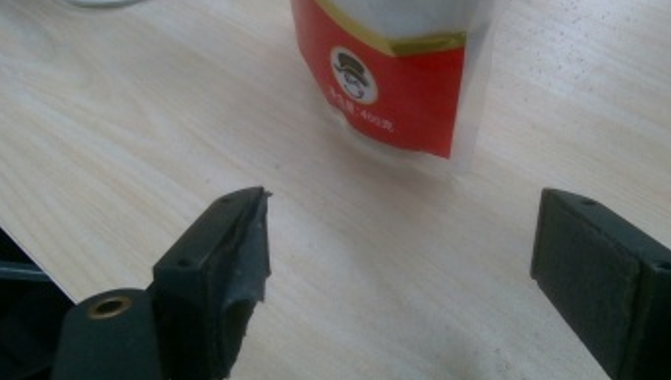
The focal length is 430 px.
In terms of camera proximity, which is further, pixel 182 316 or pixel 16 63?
pixel 16 63

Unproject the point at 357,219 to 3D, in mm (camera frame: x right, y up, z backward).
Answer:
(8, -11, -160)

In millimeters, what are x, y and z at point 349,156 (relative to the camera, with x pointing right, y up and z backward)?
(6, 14, -176)

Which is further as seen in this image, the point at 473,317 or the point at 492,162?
the point at 492,162

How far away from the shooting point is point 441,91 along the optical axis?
5.10 inches

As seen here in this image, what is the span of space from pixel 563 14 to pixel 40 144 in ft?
0.85

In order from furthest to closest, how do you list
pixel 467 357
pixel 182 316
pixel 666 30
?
pixel 666 30
pixel 467 357
pixel 182 316

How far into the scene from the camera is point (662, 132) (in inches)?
6.71

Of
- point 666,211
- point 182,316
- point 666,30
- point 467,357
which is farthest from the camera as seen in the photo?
point 666,30

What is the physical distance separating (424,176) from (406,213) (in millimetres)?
19

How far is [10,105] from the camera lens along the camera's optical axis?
208mm

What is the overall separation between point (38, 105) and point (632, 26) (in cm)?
29.3

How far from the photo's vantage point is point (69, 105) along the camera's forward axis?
8.06 inches

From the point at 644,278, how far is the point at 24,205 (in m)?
0.20

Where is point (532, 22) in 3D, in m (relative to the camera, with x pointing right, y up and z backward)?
(0.102, 0.086, -0.213)

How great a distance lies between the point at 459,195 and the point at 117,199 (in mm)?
134

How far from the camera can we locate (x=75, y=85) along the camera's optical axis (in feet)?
0.69

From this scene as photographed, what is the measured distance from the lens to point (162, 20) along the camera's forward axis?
234 mm

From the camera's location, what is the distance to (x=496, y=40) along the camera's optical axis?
208 mm

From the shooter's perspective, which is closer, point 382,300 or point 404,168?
point 382,300

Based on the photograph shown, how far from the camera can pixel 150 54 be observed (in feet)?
0.72

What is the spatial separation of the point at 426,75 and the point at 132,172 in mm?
126

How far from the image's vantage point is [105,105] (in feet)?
0.67
